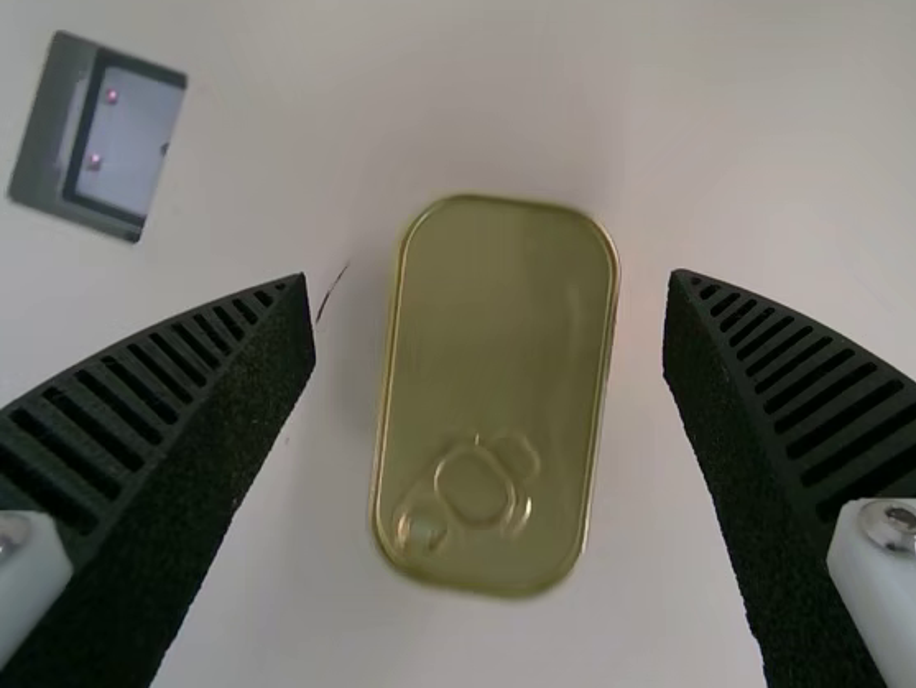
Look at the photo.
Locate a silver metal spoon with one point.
I don't see a silver metal spoon.
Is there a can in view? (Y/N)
Y
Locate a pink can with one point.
I'd need a view that shows the pink can, and this one doesn't.
